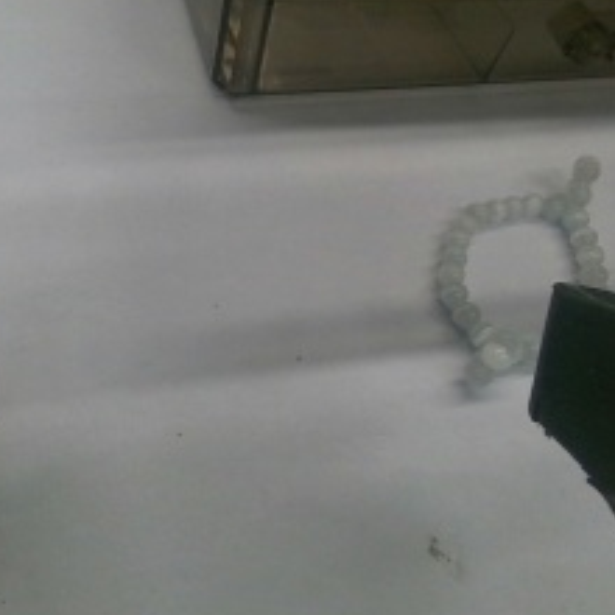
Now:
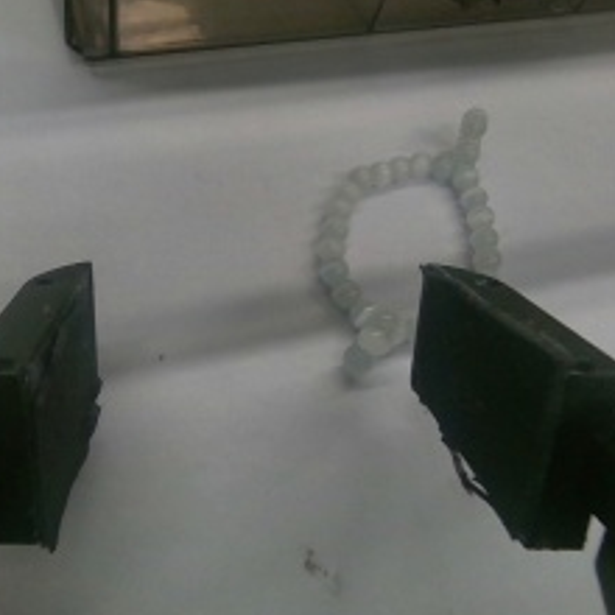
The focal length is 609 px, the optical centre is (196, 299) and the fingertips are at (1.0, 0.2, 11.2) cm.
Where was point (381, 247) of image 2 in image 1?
[496, 276]
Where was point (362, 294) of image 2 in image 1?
[481, 316]
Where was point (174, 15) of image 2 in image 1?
[307, 59]
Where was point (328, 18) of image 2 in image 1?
[445, 67]
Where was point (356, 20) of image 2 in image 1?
[470, 71]
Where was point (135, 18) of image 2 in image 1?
[275, 60]
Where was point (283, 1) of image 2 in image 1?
[407, 51]
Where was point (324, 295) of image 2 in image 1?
[443, 316]
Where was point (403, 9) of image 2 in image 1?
[517, 63]
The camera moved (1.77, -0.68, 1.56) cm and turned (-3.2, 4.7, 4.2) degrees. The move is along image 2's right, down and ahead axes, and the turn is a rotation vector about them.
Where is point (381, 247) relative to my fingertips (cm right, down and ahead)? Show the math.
Match in image 1: (496, 276)
Lens distortion: small
Corrected for the turn = (496, 276) rotated by (3.2, -4.7, -4.2) degrees = (434, 224)
Disparity in x = 434 − 381 = 53 px
Pixels from centre = 434 − 196 = 238 px
Depth = (focal length × move right − pixels from centre × move ahead) ÷ disparity = (609 × 1.77 − 238 × 1.56) ÷ 53 = (1077.93 − 371.28) ÷ 53 = 706.65 ÷ 53 = 13.3 cm
Right of the camera = (x − centre x) × depth ÷ focal length = (381 − 196) × 13.3 ÷ 609 = 4.0 cm
Down from the camera = (y − centre y) × depth ÷ focal length = (247 − 299) × 13.3 ÷ 609 = -1.1 cm
Offset = (right, down, depth) − fingertips = (4.0, -1.1, 13.3) − (1.0, 0.2, 11.2) = (3.0, -1.3, 2.1) cm
Is that point where the fingertips would close? no
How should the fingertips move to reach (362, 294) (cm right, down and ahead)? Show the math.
Match in image 1: (481, 316)
Lens distortion: small
Corrected for the turn = (481, 316) rotated by (3.2, -4.7, -4.2) degrees = (422, 264)
Disparity in x = 422 − 362 = 60 px
Pixels from centre = 422 − 196 = 226 px
Depth = (focal length × move right − pixels from centre × move ahead) ÷ disparity = (609 × 1.77 − 226 × 1.56) ÷ 60 = (1077.93 − 352.56) ÷ 60 = 725.37 ÷ 60 = 12.1 cm
Right of the camera = (x − centre x) × depth ÷ focal length = (362 − 196) × 12.1 ÷ 609 = 3.3 cm
Down from the camera = (y − centre y) × depth ÷ focal length = (294 − 299) × 12.1 ÷ 609 = -0.1 cm
Offset = (right, down, depth) − fingertips = (3.3, -0.1, 12.1) − (1.0, 0.2, 11.2) = (2.3, -0.3, 0.9) cm
Is that point where the fingertips would close? maybe
